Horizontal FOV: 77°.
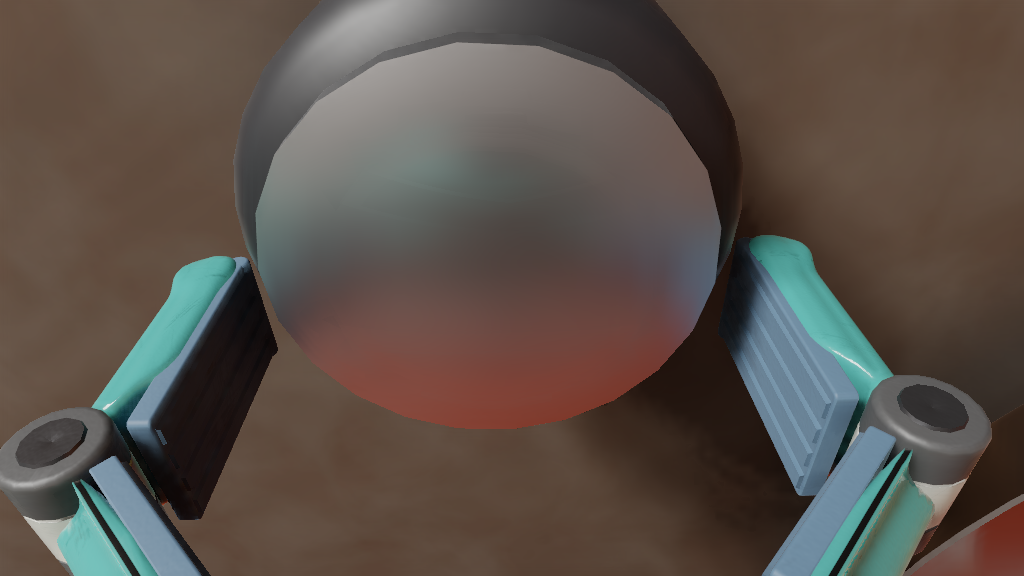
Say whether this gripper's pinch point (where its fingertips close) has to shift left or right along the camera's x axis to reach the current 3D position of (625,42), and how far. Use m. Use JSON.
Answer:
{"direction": "right", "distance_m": 0.020}

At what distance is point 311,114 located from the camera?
0.091m

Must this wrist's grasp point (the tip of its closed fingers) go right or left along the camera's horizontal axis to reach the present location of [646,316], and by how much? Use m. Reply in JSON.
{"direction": "right", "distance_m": 0.026}

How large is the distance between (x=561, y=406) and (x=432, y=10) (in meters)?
0.073

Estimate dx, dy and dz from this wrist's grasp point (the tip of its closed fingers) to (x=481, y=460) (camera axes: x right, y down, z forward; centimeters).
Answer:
(-0.9, 6.9, 12.8)

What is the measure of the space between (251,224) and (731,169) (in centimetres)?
8.3

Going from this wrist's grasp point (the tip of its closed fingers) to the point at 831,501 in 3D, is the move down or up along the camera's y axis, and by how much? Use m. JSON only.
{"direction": "down", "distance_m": 0.025}

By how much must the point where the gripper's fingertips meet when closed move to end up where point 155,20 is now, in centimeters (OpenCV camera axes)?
(-8.5, -6.8, 2.5)

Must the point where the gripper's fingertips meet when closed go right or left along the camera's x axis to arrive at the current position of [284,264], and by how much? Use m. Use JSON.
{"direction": "left", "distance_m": 0.033}

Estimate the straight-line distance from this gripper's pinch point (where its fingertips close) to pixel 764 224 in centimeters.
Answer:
10.5

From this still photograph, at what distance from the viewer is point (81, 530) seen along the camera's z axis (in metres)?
0.087

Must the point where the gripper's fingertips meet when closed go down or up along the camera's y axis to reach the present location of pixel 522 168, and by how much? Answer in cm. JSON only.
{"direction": "up", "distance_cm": 1.8}

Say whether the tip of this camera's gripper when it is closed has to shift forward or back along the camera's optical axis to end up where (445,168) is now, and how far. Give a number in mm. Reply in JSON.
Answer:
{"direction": "back", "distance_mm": 44}

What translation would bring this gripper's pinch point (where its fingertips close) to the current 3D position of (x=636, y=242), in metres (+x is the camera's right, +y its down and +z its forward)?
(0.023, -0.008, -0.035)

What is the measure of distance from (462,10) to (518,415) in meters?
0.073

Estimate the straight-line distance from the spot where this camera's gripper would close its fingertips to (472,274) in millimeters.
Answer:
33

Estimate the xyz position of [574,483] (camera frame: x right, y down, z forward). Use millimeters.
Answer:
(26, 83, 275)

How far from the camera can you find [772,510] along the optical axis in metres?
0.288

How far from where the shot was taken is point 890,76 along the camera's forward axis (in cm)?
17.3

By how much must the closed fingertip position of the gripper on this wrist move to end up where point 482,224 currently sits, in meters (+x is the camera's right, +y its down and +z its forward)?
(-0.001, -0.011, -0.038)
